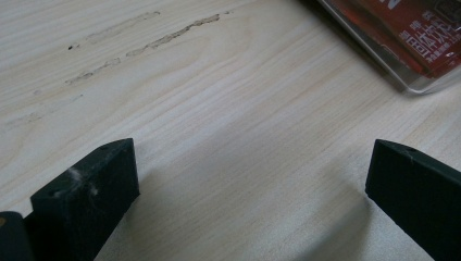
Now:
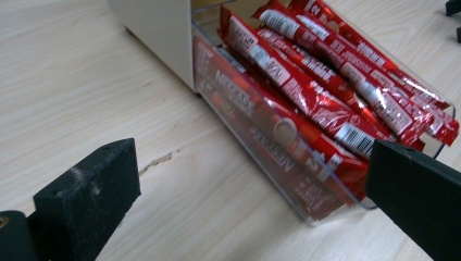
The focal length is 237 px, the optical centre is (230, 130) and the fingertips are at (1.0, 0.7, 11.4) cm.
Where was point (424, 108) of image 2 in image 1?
out of view
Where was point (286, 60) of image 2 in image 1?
out of view
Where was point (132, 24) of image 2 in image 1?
out of view
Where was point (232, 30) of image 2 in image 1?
out of view
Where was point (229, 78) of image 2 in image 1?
out of view
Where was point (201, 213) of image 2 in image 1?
[261, 76]
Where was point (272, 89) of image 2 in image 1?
out of view
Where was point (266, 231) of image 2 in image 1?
[349, 100]
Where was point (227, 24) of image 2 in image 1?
out of view
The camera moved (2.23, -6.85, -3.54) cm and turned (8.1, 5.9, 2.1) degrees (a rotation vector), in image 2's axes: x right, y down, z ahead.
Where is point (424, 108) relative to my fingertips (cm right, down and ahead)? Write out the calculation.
Same point in image 1: out of view, so can't triangulate
Estimated depth ≈ 15.1 cm
Right of the camera ≈ 12.5 cm
Down from the camera ≈ -1.5 cm
From the fingertips = (right, down, depth) - fingertips = (12.5, -1.5, 15.1) - (1.0, 0.7, 11.4) = (11.5, -2.2, 3.7) cm
If I closed now, would that point be between the fingertips? no
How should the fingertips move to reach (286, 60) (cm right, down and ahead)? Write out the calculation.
Same point in image 1: out of view, so can't triangulate
Estimated depth ≈ 15.0 cm
Right of the camera = (x - centre x) · depth / focal length = (286 - 230) · 15.0 / 237 = 3.5 cm
Down from the camera = (y - centre y) · depth / focal length = (60 - 130) · 15.0 / 237 = -4.4 cm
From the fingertips = (right, down, depth) - fingertips = (3.5, -4.4, 15.0) - (1.0, 0.7, 11.4) = (2.5, -5.1, 3.6) cm
If I closed now, would that point be between the fingertips? no
